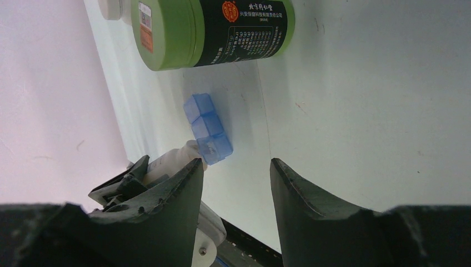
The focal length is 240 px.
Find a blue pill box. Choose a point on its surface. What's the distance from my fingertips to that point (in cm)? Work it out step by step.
Where the fingertips would meet: pixel (236, 162), depth ≈ 14.9 cm
Blue pill box: pixel (211, 138), depth ≈ 28.7 cm
Ahead = object depth - fingertip depth = 28.7 - 14.9 = 13.8 cm
Right of the fingertips ≈ -3.0 cm
Down from the fingertips ≈ -1.2 cm
Distance = √(ahead² + right² + down²) = √(13.8² + (-3.0)² + (-1.2)²) = 14.2 cm
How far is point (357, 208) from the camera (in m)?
0.07
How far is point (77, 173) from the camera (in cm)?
75.0
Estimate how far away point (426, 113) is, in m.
0.13
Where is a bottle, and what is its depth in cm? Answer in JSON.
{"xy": [167, 165], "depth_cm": 27.4}
